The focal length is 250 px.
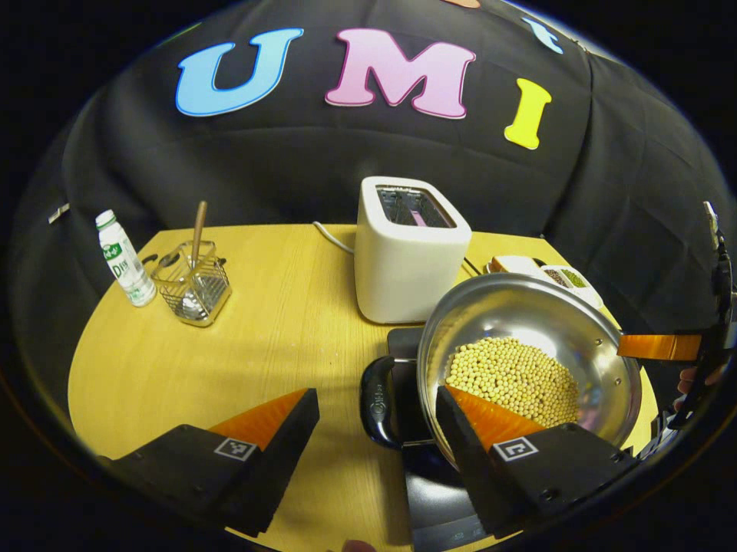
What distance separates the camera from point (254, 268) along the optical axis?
1.376 feet

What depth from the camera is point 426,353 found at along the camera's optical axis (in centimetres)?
16.7

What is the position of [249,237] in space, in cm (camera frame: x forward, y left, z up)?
(51.0, 27.4, 10.2)

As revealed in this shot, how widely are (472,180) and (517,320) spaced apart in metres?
0.54

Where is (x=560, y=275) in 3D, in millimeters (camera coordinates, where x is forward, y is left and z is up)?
(403, -402, 4)

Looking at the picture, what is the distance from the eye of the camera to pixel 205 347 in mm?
274

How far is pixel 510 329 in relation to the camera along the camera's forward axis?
0.26 meters

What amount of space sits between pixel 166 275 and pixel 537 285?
1.643 feet

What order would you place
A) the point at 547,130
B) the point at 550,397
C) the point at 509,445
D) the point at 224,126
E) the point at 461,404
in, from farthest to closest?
1. the point at 547,130
2. the point at 224,126
3. the point at 550,397
4. the point at 461,404
5. the point at 509,445

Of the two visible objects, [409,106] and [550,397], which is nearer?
[550,397]

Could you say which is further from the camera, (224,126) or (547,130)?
(547,130)

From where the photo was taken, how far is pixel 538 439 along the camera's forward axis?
0.06m

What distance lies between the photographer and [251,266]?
42.4 cm

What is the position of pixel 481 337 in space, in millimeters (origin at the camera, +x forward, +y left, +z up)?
(256, -132, -81)

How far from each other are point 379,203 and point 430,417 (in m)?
0.27

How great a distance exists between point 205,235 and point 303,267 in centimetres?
32.2

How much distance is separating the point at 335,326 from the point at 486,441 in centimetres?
27.6

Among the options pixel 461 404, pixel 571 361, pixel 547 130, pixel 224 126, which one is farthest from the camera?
pixel 547 130

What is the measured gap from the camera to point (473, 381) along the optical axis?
0.688ft

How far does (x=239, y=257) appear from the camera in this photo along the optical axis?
444mm

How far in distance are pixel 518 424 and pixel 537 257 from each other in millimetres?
583

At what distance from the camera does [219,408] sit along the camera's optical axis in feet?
0.68

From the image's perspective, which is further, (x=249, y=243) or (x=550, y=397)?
(x=249, y=243)
